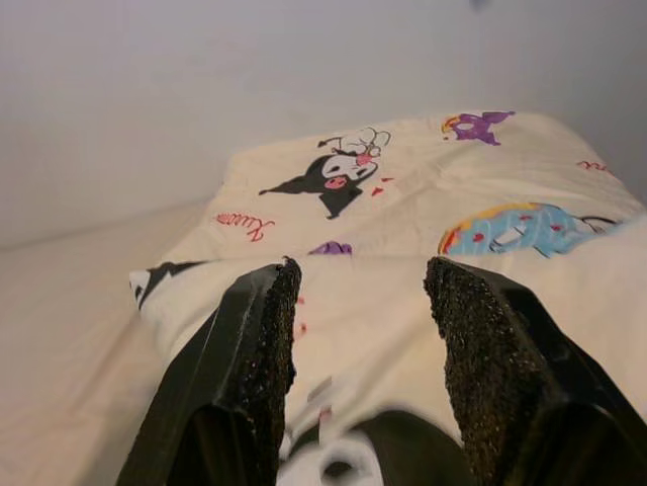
camera range to pixel (550, 224)	438 mm
farther from viewpoint pixel (454, 172) vs pixel (134, 238)	Pixel (134, 238)
pixel (375, 105) camera depth	815 mm
nearest to cam (pixel (289, 124)|pixel (599, 296))	Pixel (599, 296)
distance from pixel (375, 105) to pixel (289, 124)	179 mm
pixel (161, 210) range from camera	968 mm
